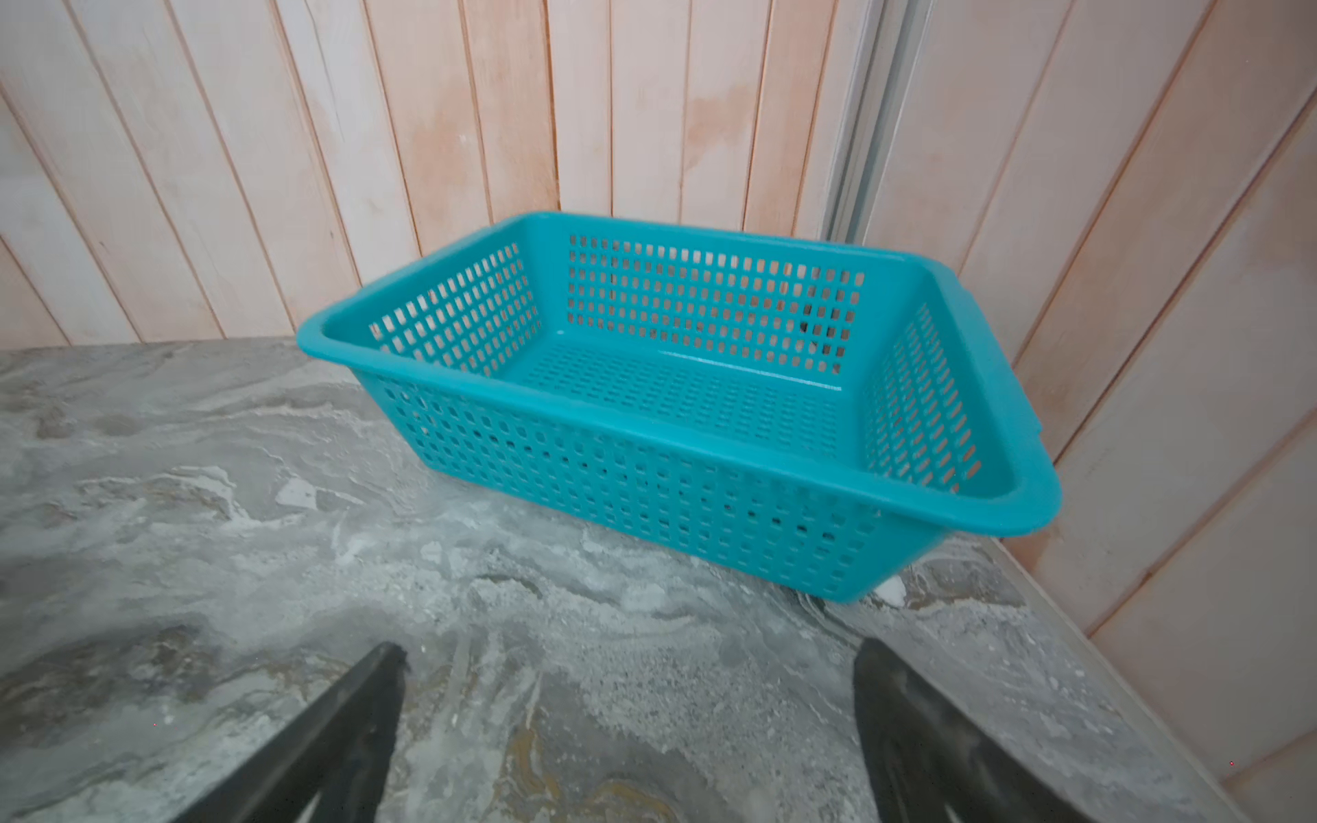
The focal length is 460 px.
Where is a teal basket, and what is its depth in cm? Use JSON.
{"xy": [761, 401], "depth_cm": 37.0}
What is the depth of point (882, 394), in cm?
31.9
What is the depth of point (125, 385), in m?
0.396
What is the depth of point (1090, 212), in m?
0.264
